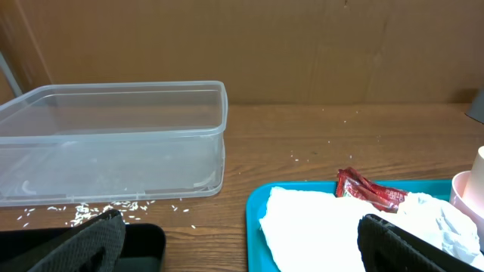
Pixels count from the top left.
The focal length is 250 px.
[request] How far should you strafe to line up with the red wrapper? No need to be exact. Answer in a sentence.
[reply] That's 6 inches right.
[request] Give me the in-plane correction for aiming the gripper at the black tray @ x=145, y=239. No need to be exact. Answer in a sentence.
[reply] Translate 4 inches left and 5 inches down.
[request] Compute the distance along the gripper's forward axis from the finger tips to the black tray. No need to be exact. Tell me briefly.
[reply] Approx. 4 inches.
